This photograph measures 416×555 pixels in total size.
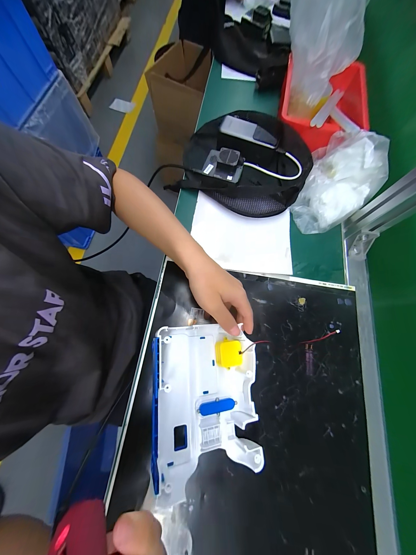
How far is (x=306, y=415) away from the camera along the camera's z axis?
291 millimetres

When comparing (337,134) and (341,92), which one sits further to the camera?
(341,92)

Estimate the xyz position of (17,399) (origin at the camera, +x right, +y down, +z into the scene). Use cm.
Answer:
(-22.5, 14.5, 22.4)

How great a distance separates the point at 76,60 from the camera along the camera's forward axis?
1306mm

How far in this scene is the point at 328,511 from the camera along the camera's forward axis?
0.261m

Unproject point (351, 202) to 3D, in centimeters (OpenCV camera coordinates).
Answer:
(26.5, -13.7, 34.9)

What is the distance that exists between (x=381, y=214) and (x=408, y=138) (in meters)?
0.829

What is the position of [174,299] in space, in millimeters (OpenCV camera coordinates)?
(-60, 40, 337)

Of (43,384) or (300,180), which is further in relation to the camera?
(300,180)

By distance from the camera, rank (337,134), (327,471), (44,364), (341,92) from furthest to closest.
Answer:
1. (341,92)
2. (337,134)
3. (327,471)
4. (44,364)

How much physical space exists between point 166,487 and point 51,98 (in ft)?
4.009

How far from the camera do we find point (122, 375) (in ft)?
1.268

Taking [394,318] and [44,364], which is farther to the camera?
[394,318]

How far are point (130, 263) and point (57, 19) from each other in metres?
1.786

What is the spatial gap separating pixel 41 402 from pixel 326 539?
428 millimetres

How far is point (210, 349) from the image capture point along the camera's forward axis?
30.0 centimetres

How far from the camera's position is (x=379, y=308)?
3.236 feet

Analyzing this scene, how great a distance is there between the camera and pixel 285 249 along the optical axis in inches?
16.66

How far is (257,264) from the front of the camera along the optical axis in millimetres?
449

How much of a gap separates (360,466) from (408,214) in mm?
382

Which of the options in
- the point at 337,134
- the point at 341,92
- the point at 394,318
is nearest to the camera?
the point at 337,134

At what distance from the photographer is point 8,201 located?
0.181m

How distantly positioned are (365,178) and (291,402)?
423 millimetres
